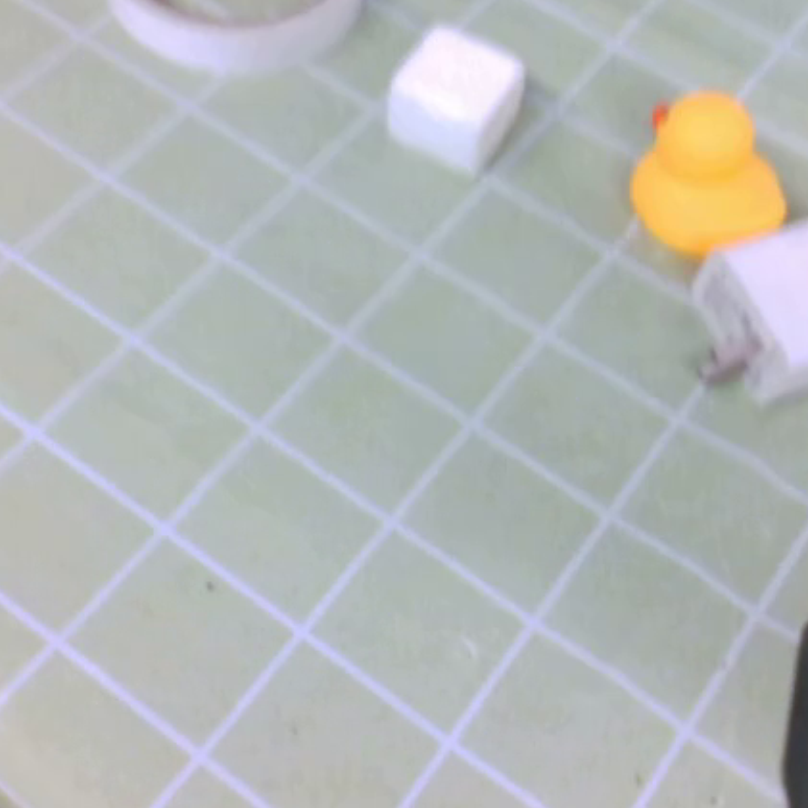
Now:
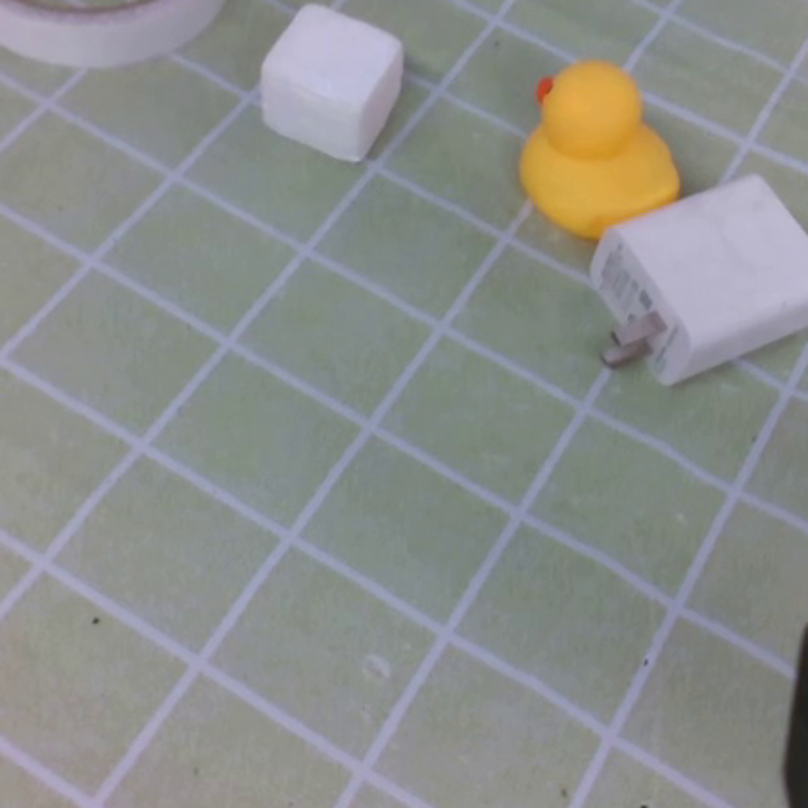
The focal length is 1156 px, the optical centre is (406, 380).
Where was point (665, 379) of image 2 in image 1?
[759, 396]
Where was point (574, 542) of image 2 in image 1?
[662, 547]
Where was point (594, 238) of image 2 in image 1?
[698, 258]
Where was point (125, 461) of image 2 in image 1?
[243, 441]
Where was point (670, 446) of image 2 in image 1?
[761, 462]
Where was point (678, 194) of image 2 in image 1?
[784, 220]
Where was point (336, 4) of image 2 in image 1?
[464, 24]
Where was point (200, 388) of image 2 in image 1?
[315, 378]
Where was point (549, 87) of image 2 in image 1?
[665, 115]
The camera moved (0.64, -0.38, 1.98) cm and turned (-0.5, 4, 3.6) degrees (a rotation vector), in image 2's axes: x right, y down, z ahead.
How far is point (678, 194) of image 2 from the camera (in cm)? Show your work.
Same point in image 1: (784, 220)
Lens distortion: small
Corrected for the turn = (784, 220) rotated by (0.5, -4, -3.6) degrees = (686, 192)
Parallax in x = 686 - 678 = 8 px, too small to triangulate
Depth by eye ≈ 37.7 cm
